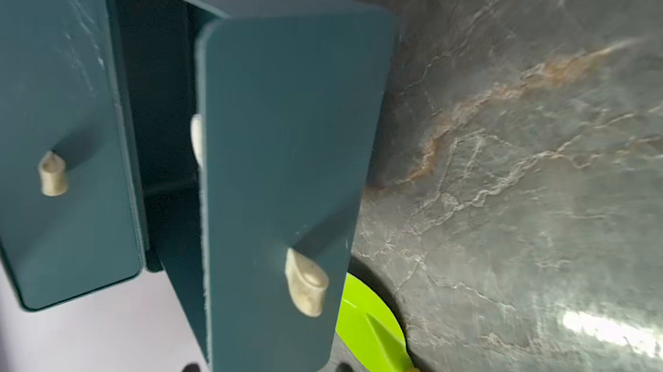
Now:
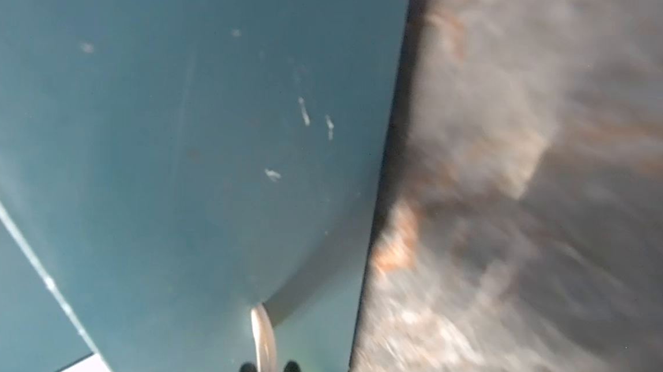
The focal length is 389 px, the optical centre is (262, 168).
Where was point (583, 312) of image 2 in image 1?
[499, 161]
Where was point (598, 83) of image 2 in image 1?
[501, 74]
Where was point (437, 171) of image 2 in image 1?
[445, 119]
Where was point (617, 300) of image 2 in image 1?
[509, 151]
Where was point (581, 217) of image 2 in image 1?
[498, 122]
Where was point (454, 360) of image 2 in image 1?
[449, 214]
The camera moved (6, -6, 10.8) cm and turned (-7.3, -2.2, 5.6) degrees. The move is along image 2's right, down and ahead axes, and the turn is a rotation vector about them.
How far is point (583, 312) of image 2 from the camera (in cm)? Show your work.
Same point in image 1: (499, 161)
Lens distortion: small, but non-square pixels can throw off triangulation
Depth by eye ≈ 6.6 cm
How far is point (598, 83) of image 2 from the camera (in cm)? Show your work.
Same point in image 1: (501, 74)
Lens distortion: small
With the camera's turn undone = (501, 74) rotated by (7.3, 2.2, -5.6) degrees = (520, -9)
Parallax in y = -9 − 83 = -92 px
Pixels from centre = -9 − 168 = -177 px
Depth = (focal length × move down − pixels from centre × move ahead) ÷ parallax = (389 × (-6) − (-177) × 10.8) ÷ (-92) = (-2334 − (-1911.6)) ÷ (-92) = -422.4 ÷ (-92) = 4.6 cm
